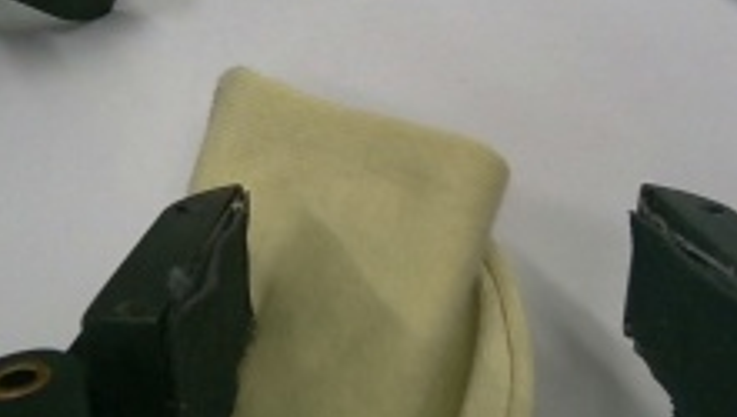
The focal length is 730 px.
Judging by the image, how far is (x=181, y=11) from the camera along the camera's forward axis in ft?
0.59

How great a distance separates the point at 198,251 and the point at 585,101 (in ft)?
0.32

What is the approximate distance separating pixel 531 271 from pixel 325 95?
6.0 centimetres

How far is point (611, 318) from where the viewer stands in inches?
4.95

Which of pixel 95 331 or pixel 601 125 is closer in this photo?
pixel 95 331

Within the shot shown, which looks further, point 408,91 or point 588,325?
point 408,91

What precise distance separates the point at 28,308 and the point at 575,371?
0.11 meters

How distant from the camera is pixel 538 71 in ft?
0.50

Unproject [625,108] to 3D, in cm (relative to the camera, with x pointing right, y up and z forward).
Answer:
(5.2, 2.0, 14.6)

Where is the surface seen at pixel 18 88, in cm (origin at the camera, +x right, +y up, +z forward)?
(-8.4, 2.9, 17.5)

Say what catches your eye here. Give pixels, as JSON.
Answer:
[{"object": "cloth", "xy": [375, 298]}]

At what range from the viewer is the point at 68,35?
181 mm

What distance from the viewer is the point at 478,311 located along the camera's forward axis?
0.323 feet

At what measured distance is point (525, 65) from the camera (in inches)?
6.11

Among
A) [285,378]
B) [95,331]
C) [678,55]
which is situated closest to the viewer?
[95,331]

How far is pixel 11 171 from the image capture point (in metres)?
0.16

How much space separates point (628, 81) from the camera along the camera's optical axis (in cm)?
14.9
